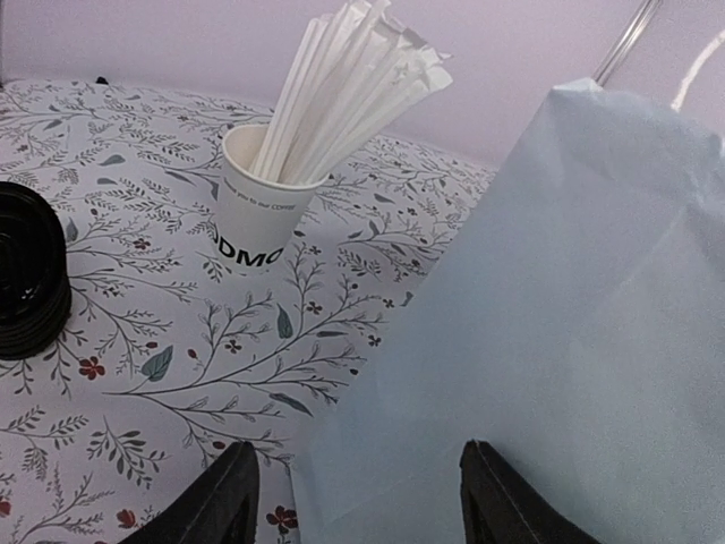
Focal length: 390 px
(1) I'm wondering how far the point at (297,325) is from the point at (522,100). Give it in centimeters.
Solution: 74.0 cm or so.
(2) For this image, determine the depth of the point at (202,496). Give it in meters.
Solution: Estimated at 0.065 m.
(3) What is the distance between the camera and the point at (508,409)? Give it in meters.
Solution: Its depth is about 0.100 m.
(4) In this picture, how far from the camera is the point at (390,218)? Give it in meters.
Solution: 0.503 m.
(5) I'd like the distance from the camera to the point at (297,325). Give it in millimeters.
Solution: Somewhere near 322 mm.
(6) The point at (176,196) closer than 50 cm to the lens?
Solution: Yes
